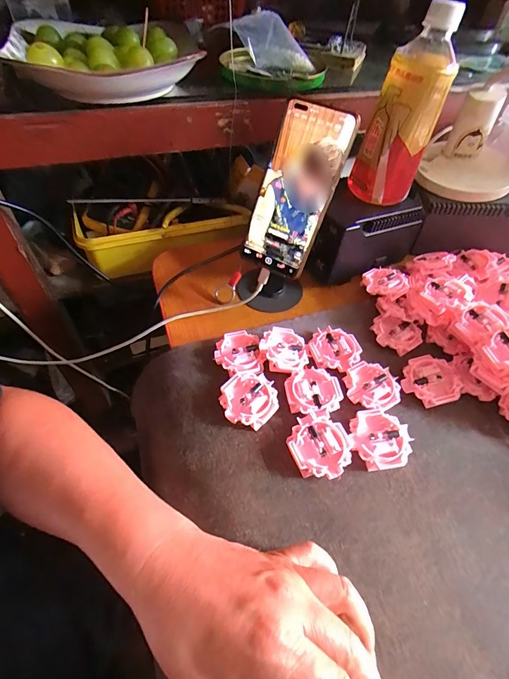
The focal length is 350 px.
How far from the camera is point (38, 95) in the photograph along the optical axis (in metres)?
0.344

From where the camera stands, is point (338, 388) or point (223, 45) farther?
point (223, 45)

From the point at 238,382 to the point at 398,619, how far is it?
0.212m

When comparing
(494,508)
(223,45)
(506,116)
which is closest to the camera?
(494,508)

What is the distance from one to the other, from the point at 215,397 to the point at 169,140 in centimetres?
29.6

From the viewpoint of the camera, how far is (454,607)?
25.5cm

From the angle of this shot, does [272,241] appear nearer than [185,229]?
Yes

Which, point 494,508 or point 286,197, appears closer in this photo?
point 494,508

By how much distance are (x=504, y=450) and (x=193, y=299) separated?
0.362 metres

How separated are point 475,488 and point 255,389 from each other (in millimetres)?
208

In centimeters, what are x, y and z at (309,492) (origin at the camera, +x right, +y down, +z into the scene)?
(4.6, 12.6, 29.4)

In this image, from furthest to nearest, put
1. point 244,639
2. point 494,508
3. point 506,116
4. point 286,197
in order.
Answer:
1. point 506,116
2. point 286,197
3. point 494,508
4. point 244,639

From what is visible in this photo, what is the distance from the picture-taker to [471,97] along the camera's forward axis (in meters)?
0.436

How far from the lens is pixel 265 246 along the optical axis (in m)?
0.387

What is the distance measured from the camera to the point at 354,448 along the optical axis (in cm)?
30.9

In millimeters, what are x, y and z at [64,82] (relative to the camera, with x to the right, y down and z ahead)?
(-173, -233, 311)

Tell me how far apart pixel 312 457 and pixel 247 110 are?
0.384m

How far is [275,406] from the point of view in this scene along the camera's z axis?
33.2cm

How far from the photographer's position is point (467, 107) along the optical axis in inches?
17.66

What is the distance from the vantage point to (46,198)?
21.52 inches

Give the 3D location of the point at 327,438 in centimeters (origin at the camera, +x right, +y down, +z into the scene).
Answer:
(6.4, 8.6, 30.9)

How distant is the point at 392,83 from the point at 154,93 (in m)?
0.248

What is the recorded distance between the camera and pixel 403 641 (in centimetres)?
24.2
